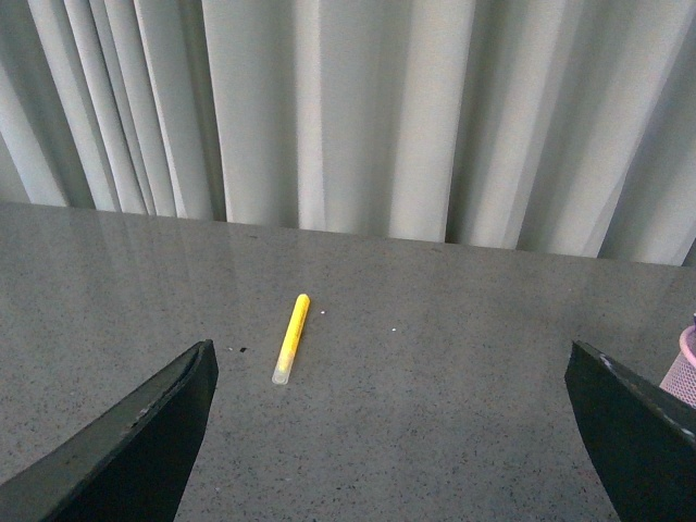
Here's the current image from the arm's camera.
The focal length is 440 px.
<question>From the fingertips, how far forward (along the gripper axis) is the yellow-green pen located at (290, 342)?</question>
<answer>About 27.4 centimeters</answer>
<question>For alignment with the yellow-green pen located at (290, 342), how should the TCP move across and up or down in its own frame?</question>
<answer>Left 6.8 centimeters, down 22.3 centimeters</answer>
